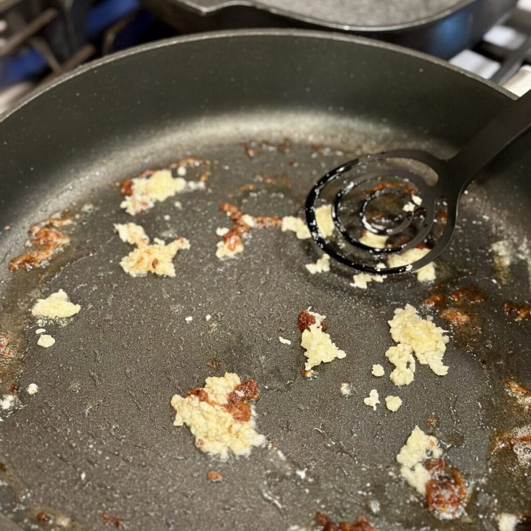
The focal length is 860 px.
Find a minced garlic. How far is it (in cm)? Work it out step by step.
Pixel: (217, 419)
Endpoints: (192, 393), (250, 451)
Span in the image = √((250 - 192)² + (451 - 393)²) = 82 px
Actual span ≈ 3.6 cm
Depth = focal length · actual span / span in the image = 860 · 3.6 / 82 = 37.8 cm
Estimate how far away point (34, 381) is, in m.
0.39
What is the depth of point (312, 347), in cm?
39.7
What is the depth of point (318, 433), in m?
0.38
